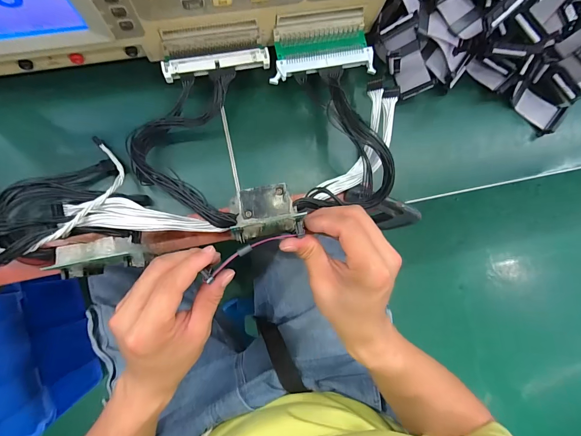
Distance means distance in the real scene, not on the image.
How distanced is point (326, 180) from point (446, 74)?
0.604 feet

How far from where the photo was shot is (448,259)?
113.2cm

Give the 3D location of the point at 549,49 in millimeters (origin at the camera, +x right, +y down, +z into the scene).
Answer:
(287, -186, 350)

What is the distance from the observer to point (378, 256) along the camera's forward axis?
0.256 meters

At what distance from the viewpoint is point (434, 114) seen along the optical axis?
374 mm

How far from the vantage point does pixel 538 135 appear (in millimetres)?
383

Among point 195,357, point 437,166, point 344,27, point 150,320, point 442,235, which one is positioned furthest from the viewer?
point 442,235

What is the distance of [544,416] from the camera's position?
1463mm

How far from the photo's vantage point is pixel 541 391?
4.905 feet

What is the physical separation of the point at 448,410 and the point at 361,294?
0.654ft

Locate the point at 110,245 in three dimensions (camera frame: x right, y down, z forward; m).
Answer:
(-0.137, 0.021, 0.246)

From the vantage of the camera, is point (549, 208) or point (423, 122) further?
point (549, 208)

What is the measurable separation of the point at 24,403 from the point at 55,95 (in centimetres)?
64.4

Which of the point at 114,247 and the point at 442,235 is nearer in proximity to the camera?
the point at 114,247

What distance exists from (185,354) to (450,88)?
0.393 m

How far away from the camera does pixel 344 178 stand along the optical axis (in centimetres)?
34.1

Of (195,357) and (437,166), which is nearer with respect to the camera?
(195,357)

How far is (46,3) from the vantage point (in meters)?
0.242

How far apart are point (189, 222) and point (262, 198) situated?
0.278 ft

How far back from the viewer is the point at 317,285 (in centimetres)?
28.2

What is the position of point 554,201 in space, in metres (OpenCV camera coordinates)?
(1.052, -0.067, 1.258)

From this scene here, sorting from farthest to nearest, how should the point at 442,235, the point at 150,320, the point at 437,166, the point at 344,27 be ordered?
1. the point at 442,235
2. the point at 437,166
3. the point at 344,27
4. the point at 150,320

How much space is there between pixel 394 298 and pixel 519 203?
59.8 centimetres
